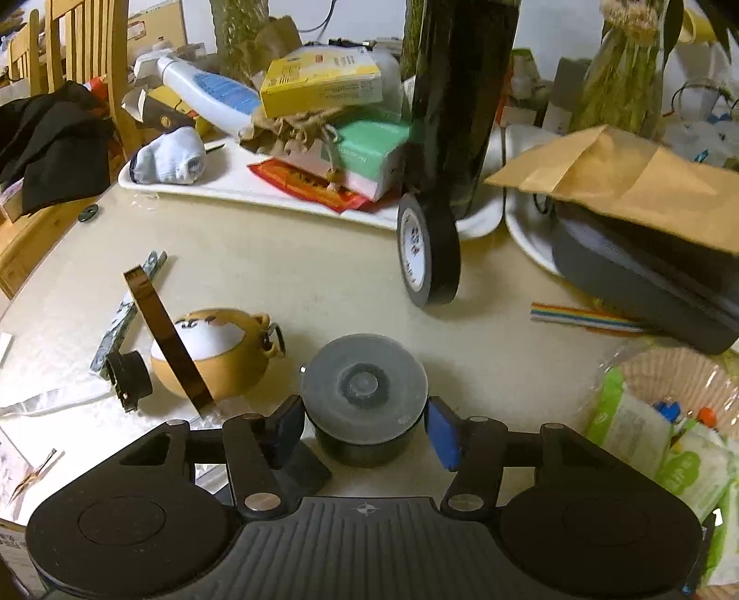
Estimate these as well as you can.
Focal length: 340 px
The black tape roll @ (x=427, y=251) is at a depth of 18.4 centimetres.
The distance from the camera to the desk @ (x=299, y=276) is 24.7 centimetres.
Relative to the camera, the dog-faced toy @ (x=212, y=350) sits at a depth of 15.5 centimetres.
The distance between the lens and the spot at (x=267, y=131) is 24.3 centimetres.
